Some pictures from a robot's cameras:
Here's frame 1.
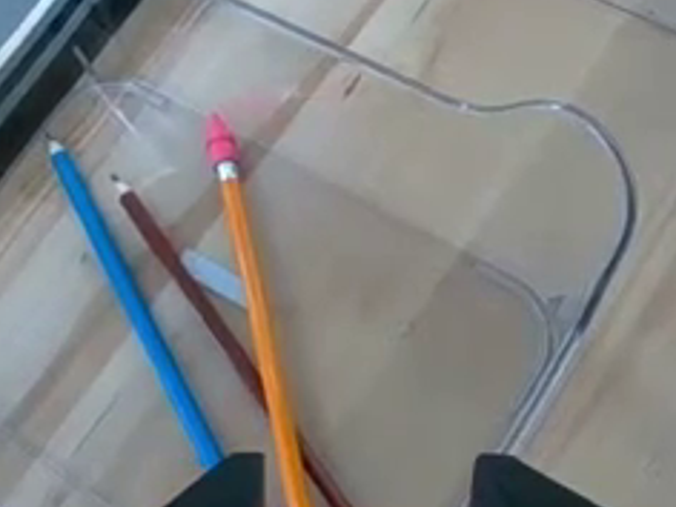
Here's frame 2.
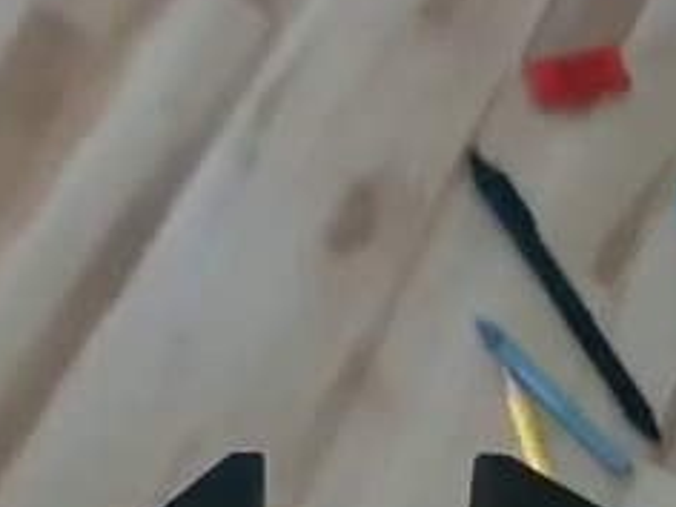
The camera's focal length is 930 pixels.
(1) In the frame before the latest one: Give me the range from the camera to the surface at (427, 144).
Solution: Somewhere near 363 millimeters.
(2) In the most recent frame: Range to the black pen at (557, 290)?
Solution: It's 399 millimeters away.
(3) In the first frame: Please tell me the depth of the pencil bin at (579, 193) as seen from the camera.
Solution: The depth is 344 millimeters.
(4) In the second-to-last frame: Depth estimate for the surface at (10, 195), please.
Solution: Close to 388 millimeters.
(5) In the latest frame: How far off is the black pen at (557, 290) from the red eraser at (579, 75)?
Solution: My estimate is 99 millimeters.
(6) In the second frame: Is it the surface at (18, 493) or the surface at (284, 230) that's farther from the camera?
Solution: The farther one is the surface at (284, 230).
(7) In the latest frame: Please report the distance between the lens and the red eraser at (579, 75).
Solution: 425 millimeters.
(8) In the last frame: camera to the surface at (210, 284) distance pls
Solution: 360 millimeters or so.
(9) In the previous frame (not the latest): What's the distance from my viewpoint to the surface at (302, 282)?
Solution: It's about 350 millimeters away.
